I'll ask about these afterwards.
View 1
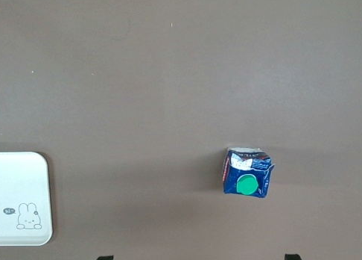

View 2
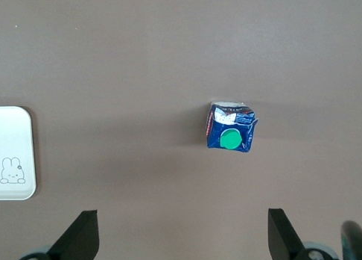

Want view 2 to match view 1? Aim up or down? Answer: up
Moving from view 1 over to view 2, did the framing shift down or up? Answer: down
